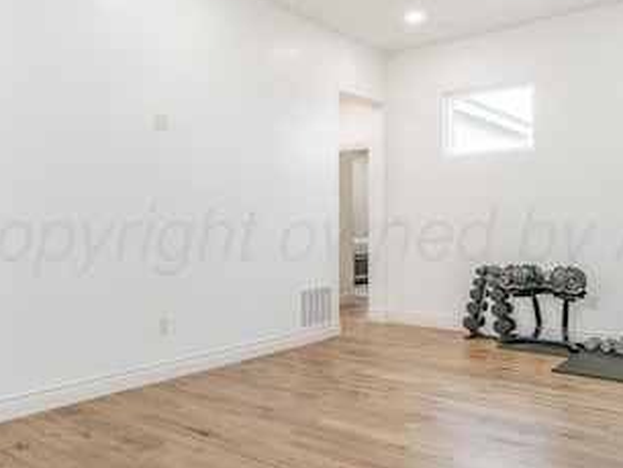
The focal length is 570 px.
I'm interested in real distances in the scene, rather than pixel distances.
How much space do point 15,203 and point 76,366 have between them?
3.68 ft

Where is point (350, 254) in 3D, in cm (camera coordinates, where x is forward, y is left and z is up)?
(848, -51, -30)

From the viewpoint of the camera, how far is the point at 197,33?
4440 mm

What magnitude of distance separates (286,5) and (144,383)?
355 cm

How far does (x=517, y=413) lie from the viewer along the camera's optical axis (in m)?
3.60

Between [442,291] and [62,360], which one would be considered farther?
[442,291]

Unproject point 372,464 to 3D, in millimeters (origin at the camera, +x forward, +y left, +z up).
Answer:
(2725, -270, -1085)

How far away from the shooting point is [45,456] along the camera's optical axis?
266 cm

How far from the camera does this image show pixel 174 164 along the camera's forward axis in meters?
4.22

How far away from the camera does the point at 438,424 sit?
3348 millimetres

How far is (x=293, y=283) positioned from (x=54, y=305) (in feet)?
7.96

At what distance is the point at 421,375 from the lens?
4459 millimetres

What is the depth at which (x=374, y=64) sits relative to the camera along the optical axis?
21.9 feet

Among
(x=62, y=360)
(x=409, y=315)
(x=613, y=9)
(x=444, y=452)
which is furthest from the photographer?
(x=409, y=315)

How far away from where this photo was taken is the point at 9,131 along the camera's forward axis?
3192mm

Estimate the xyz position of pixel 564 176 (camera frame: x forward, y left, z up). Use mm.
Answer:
(5833, -2379, 547)

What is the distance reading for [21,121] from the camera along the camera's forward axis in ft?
10.7

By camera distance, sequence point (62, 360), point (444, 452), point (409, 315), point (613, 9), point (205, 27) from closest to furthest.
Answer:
point (444, 452) → point (62, 360) → point (205, 27) → point (613, 9) → point (409, 315)

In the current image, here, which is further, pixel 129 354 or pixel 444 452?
pixel 129 354

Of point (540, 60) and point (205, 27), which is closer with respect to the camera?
point (205, 27)

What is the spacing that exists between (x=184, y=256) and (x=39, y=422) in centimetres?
160

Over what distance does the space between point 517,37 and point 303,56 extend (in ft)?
7.29

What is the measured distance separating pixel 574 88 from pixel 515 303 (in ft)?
7.03
